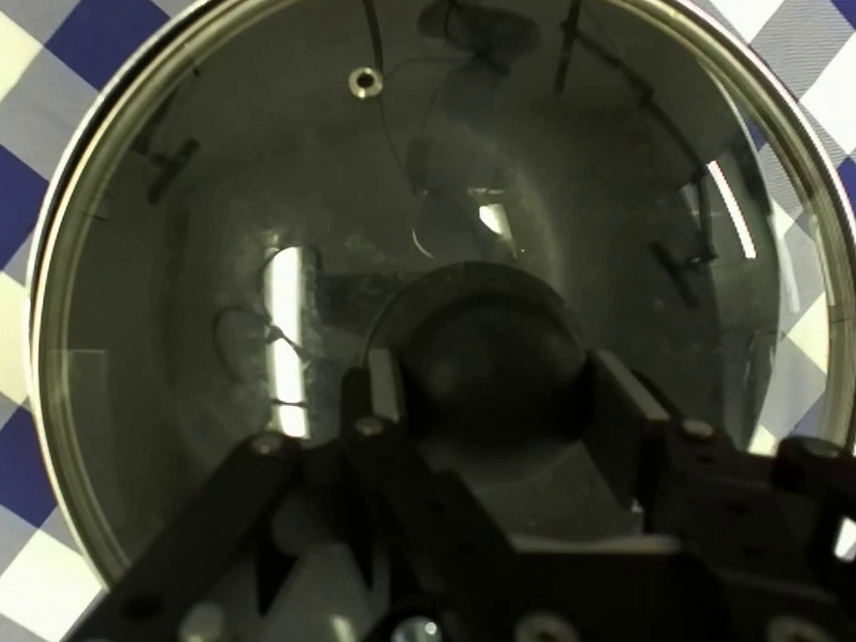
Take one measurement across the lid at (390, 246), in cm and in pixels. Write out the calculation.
Physical size ≈ 24.1 cm
Edges: (32, 311), (829, 167)
Apparent size = √((829 - 32)² + (311 - 167)²) = 810 px
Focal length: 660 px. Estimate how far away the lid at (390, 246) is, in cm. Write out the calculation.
Distance from the camera = focal length × physical size / apparent size = 660 × 24.1 / 810 = 19.6 cm
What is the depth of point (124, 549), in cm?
20.6
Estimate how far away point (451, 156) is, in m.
0.205
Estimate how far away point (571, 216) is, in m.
0.209
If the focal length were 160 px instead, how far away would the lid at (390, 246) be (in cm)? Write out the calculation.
Distance from the camera = focal length × physical size / apparent size = 160 × 24.1 / 810 = 4.8 cm
